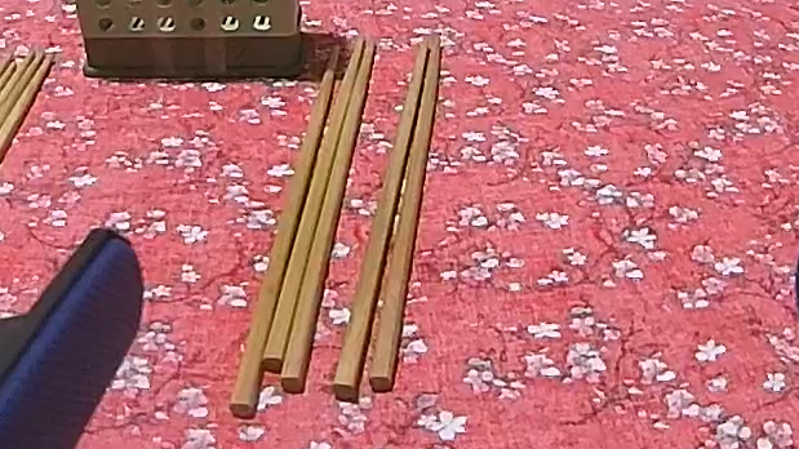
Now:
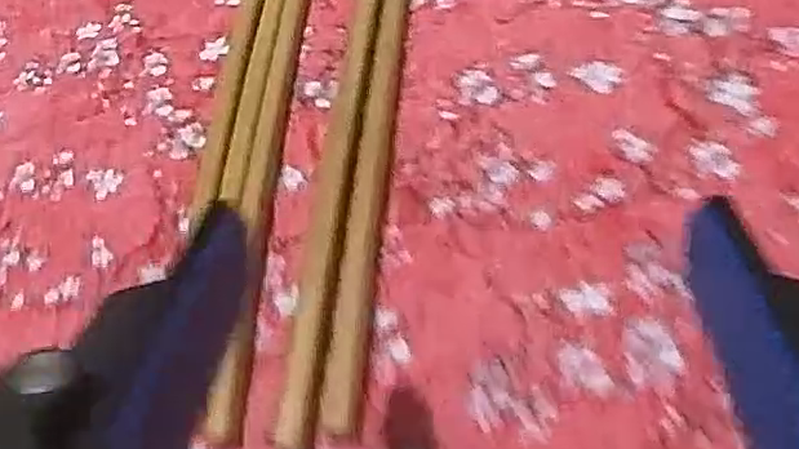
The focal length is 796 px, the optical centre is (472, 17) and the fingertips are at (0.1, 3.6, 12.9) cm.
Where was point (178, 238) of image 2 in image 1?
[255, 273]
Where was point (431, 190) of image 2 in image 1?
[441, 266]
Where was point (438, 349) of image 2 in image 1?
[446, 347]
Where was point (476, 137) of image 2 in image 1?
[472, 243]
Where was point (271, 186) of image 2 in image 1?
[327, 253]
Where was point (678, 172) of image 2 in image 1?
[604, 274]
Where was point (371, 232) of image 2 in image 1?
[401, 287]
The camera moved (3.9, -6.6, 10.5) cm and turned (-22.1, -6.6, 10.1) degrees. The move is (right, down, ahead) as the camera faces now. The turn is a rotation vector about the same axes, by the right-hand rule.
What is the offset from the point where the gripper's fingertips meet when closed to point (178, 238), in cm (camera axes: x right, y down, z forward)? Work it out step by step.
Same point in image 1: (255, 273)
Lens distortion: significant, but it mostly cancels in the depth
Without the rotation = (255, 273) rotated by (22.1, 6.6, -10.1) degrees = (378, -20)
Disparity in y = -20 - 238 = -258 px
Pixels from centre = -20 - 17 = -37 px
Depth = (focal length × move down - pixels from centre × move ahead) / disparity = (796 × (-6.6) - (-37) × 10.5) / (-258) = (-5253.6 - (-388.5)) / (-258) = -4865.1 / (-258) = 18.9 cm
Right of the camera ≈ -7.5 cm
Down from the camera ≈ 5.7 cm
Offset = (right, down, depth) - fingertips = (-7.5, 5.7, 18.9) - (0.1, 3.6, 12.9) = (-7.6, 2.1, 6.0) cm
Between the fingers? no
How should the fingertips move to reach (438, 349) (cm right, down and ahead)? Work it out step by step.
Same point in image 1: (446, 347)
Lens distortion: significant, but it mostly cancels in the depth
Without the rotation = (446, 347) rotated by (22.1, 6.6, -10.1) degrees = (565, 17)
Disparity in y = 17 - 349 = -332 px
Pixels from centre = 17 - 17 = 0 px
Depth = (focal length × move down - pixels from centre × move ahead) / disparity = (796 × (-6.6) - 0 × 10.5) / (-332) = (-5253.6 - 0) / (-332) = -5253.6 / (-332) = 15.8 cm
Right of the camera ≈ -0.7 cm
Down from the camera ≈ 7.0 cm
Offset = (right, down, depth) - fingertips = (-0.7, 7.0, 15.8) - (0.1, 3.6, 12.9) = (-0.8, 3.4, 2.9) cm
Between the fingers? no
